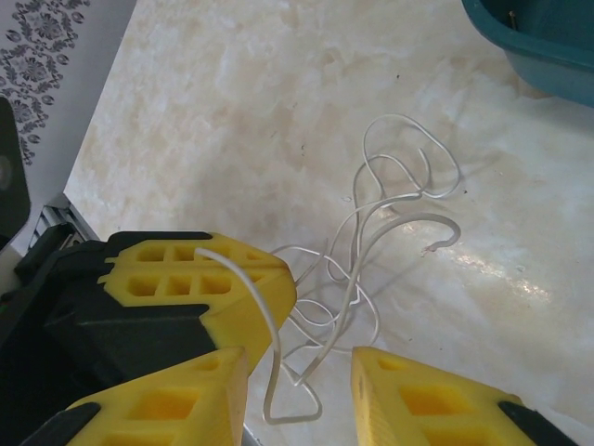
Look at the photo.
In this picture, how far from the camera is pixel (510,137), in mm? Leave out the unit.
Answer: 186
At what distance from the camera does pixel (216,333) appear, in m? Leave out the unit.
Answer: 0.114
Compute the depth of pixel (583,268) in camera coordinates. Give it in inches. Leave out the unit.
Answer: 6.3
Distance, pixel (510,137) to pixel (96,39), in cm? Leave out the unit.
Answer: 56.0
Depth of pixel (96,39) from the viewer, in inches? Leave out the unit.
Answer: 20.3
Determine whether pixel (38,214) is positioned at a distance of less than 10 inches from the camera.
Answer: No
